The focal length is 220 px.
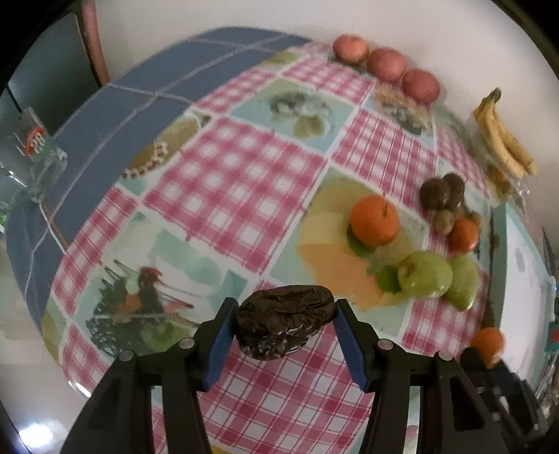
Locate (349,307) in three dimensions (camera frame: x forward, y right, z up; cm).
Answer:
(10.1, 3.3, -3.1)

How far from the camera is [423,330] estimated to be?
14.4 centimetres

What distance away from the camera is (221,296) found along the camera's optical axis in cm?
13.7

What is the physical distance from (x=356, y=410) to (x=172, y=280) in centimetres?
16.5

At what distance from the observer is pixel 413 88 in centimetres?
25.5

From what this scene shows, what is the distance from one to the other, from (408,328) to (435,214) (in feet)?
0.38

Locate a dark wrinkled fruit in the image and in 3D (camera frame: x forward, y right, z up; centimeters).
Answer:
[284, 321], at (9.6, 0.1, -3.5)

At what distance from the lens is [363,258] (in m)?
0.16

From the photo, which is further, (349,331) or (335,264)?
(335,264)

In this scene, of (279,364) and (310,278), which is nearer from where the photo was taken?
(279,364)

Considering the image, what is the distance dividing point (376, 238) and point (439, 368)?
0.338 feet

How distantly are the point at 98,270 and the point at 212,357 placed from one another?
5.38 inches

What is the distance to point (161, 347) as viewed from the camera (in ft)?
0.38

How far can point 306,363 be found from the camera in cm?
12.8

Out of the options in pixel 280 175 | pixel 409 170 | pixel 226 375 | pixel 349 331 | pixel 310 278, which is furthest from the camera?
pixel 409 170

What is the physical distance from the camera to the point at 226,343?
87 mm

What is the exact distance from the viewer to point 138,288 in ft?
0.42

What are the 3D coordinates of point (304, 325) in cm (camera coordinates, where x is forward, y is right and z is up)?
(9.7, 1.0, -3.8)
